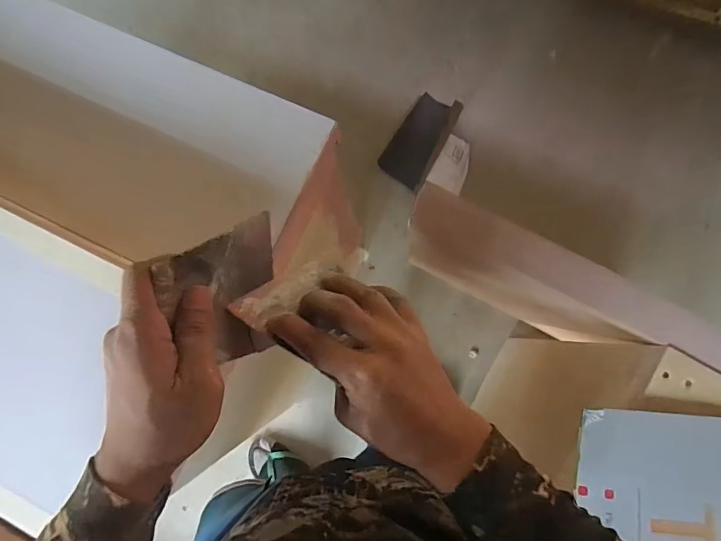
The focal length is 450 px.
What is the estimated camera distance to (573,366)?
2.570 ft

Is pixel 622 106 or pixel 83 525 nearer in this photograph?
pixel 83 525

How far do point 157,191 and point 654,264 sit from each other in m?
1.358

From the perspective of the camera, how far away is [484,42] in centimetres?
138.5

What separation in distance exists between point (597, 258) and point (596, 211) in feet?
0.481

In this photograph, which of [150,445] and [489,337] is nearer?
[150,445]

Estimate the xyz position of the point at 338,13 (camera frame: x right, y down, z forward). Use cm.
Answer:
(-7.2, -82.0, 142.1)

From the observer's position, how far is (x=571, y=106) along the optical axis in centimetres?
140.9

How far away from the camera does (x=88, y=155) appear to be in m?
0.751

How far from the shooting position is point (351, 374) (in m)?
0.291

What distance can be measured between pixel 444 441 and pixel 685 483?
0.384 m

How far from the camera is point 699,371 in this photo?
1.733 feet

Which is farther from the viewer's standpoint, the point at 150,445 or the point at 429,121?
the point at 429,121

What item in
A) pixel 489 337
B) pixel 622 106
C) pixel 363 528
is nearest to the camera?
pixel 363 528

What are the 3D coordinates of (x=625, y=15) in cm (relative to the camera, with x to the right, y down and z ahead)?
(76.1, -73.4, 128.0)

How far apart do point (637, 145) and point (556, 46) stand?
1.291 feet

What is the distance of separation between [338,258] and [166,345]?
0.712 meters

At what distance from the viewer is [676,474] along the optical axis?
0.508 metres

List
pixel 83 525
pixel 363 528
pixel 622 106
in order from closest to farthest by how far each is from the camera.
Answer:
1. pixel 83 525
2. pixel 363 528
3. pixel 622 106

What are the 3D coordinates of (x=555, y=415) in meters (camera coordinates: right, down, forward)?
(0.343, 0.254, 0.783)

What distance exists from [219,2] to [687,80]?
1424 mm

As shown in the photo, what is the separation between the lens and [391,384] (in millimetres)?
297

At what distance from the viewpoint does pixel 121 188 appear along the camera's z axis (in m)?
0.793
